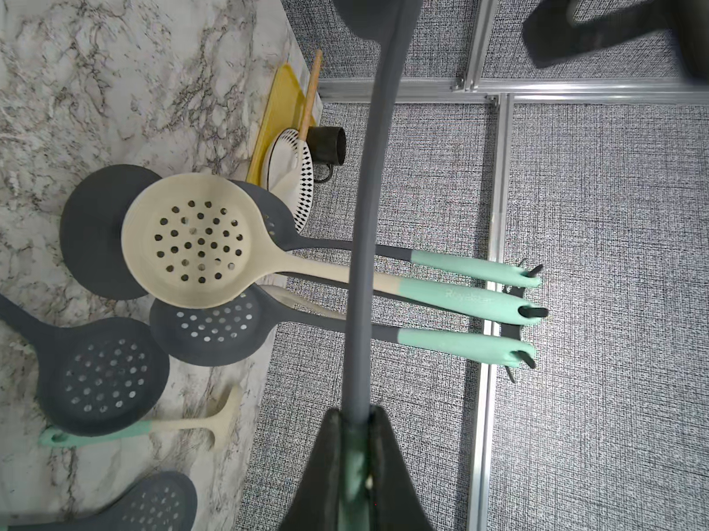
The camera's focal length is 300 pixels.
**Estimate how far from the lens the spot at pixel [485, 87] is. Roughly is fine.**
It's 73 cm away.

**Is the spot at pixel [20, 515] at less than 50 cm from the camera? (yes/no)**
Yes

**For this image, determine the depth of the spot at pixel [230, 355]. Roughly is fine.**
Estimated at 26 cm.

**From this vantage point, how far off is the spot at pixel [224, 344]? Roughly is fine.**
26 cm or so.

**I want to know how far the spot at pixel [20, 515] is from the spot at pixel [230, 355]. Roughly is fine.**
Straight line: 24 cm.

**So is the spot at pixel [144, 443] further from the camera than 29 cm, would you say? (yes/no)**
Yes

